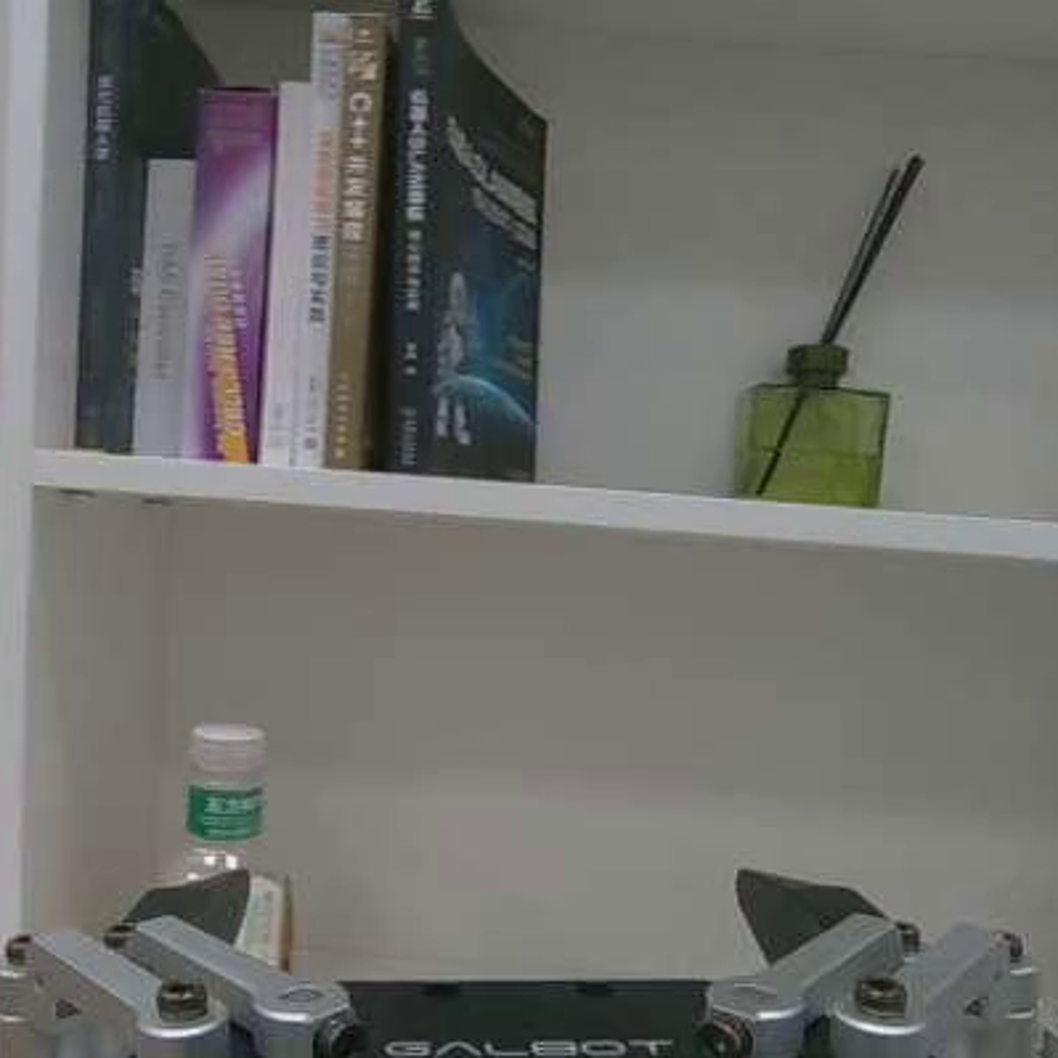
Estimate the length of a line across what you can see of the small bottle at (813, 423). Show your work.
Actual size ≈ 9.3 cm
Endpoints: (745, 416), (887, 431)
Apparent size = √((887 - 745)² + (431 - 416)²) = 143 px
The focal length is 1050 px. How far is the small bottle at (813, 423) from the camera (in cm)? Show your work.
Distance = focal length · actual size / apparent size = 1050 · 9.3 / 143 = 68.3 cm
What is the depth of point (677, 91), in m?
0.70
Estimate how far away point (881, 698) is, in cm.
74.5
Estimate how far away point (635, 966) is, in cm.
77.3
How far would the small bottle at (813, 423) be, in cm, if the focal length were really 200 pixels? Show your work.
Distance = focal length · actual size / apparent size = 200 · 9.3 / 143 = 13.0 cm
